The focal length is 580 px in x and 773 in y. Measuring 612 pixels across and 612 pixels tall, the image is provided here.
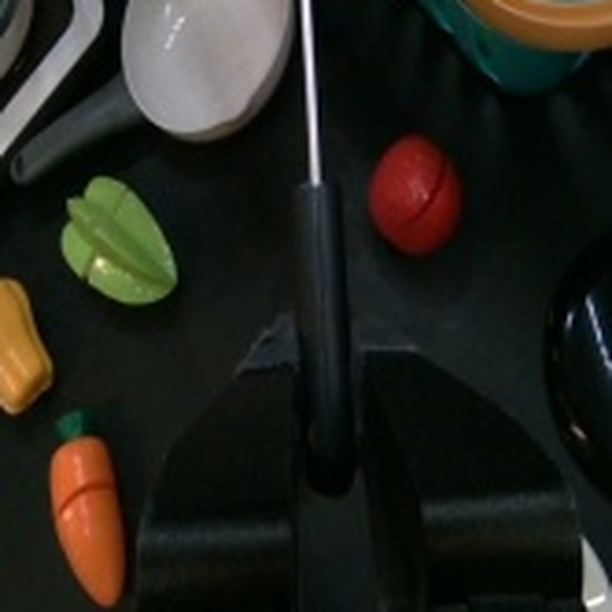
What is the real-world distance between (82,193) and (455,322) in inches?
10.55

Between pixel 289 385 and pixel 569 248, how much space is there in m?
0.270

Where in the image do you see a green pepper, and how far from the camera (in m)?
[119,245], 0.374 m

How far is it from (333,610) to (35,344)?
0.769 ft

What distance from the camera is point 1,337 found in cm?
38.4

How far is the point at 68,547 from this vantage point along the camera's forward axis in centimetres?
34.1

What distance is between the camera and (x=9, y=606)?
14.76 inches

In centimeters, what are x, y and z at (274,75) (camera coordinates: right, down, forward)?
(-2.0, -11.3, 37.5)

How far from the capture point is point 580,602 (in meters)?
0.073

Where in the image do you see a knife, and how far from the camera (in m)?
(315,282), 0.120 m

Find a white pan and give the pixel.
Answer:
(208, 23)

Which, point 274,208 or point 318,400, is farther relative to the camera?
point 274,208

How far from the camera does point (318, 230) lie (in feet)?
0.395

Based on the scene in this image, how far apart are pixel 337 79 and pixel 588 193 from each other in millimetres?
161

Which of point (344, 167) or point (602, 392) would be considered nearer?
point (602, 392)

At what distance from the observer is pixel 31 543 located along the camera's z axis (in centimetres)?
37.9

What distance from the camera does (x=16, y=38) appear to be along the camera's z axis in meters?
0.413

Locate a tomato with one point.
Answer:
[414, 189]

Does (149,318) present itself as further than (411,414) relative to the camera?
Yes

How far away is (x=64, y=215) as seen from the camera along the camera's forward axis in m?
0.416

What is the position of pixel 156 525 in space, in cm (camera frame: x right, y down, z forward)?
(-1.9, 2.1, 7.3)
